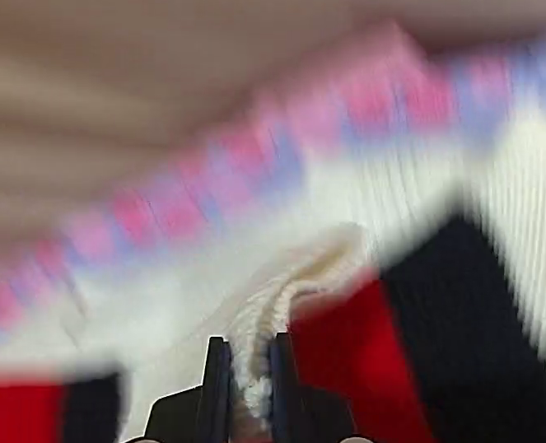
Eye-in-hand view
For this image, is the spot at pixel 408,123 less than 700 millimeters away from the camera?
yes
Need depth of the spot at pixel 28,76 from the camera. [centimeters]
about 29.3 centimeters
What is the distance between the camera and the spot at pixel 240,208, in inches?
about 13.0 inches
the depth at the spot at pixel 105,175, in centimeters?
about 38.4 centimeters
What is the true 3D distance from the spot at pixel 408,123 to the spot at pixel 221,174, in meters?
about 0.138 meters
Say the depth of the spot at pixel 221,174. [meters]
about 0.369 meters
